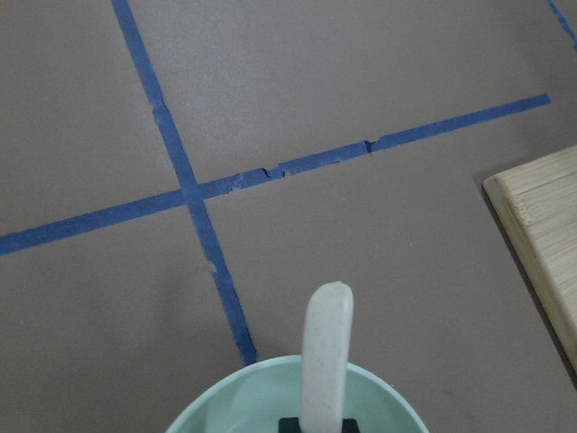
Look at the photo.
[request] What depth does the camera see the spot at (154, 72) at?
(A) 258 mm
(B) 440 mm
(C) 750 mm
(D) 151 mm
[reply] (A) 258 mm
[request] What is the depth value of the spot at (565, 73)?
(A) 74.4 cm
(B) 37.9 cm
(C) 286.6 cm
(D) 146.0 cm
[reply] (B) 37.9 cm
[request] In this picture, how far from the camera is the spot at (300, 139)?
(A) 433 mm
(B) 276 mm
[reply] (B) 276 mm
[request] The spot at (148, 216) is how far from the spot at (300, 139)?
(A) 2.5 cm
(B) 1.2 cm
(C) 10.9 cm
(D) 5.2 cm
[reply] (C) 10.9 cm
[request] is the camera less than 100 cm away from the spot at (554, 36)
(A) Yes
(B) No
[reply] (A) Yes
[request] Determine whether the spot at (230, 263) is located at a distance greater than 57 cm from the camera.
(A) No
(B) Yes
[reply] (A) No
